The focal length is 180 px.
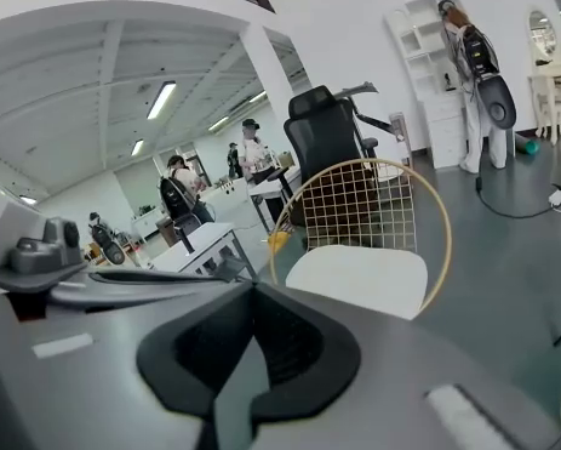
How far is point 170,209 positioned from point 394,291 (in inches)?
82.04

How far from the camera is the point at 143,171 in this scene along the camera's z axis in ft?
15.544

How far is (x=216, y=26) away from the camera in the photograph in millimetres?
1186

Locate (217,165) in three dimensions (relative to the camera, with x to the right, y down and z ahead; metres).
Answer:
(-2.010, -1.887, 5.416)

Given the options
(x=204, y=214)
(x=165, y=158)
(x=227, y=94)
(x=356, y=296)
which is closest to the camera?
(x=356, y=296)

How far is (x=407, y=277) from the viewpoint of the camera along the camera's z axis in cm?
43.7

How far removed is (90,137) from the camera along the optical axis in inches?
84.52

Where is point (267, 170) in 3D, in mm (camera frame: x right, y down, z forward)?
(-162, -693, 2256)

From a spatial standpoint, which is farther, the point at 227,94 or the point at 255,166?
the point at 227,94

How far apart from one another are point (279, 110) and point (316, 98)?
94.0cm

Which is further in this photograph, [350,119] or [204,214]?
[204,214]

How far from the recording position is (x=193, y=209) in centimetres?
190.5

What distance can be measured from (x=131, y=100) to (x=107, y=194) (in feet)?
11.747

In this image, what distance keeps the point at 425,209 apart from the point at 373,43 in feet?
6.859

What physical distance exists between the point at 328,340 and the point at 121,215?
254.65 inches

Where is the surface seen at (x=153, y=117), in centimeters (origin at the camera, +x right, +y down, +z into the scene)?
(-228.4, -190.9, 245.8)

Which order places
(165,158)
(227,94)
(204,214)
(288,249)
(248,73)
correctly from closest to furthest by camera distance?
(288,249) < (204,214) < (248,73) < (227,94) < (165,158)

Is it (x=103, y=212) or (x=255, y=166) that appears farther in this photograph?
(x=103, y=212)

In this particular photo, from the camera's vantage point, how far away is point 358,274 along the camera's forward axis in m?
0.525

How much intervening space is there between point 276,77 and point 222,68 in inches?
57.22

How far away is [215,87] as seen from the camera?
3.174 metres

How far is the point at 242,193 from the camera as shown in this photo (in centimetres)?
458.2

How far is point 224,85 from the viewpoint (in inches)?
129.54
